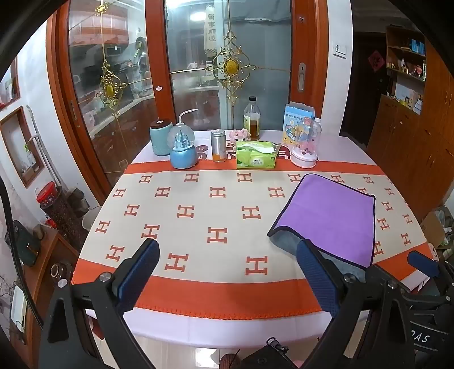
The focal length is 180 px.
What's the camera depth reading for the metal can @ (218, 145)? 59.9 centimeters
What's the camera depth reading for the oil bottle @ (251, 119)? 69.9 centimeters
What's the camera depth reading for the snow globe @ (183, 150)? 57.5 centimeters
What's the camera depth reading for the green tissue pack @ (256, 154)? 56.2 centimeters
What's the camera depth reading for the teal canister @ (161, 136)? 63.5 centimeters
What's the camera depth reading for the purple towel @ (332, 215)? 42.6 centimeters
